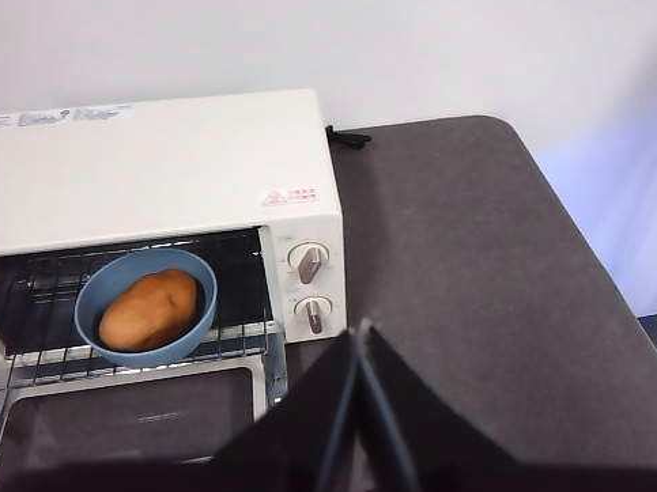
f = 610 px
1. is the blue bowl located at (109, 283) closer than 0.3 meters to the camera
a. Yes
b. No
b
2. Where along the depth axis is the oven located at (121, 173), counting from the camera?
a. 1.11 meters
b. 0.56 meters
c. 0.29 meters
b
3. I'm wondering how far the blue bowl located at (109, 283) is from the oven located at (121, 173).
a. 0.10 meters
b. 0.05 meters
a
4. Is pixel (386, 224) nearer to the camera than pixel (56, 417), or the other way round?
a. pixel (386, 224)
b. pixel (56, 417)
b
5. Quick one: pixel (146, 451) or pixel (399, 423), which is farther out from the camera?
a. pixel (146, 451)
b. pixel (399, 423)
a
6. distance camera pixel (650, 454)
a. 0.29 meters
b. 0.07 meters
c. 0.14 meters
d. 0.57 meters
d
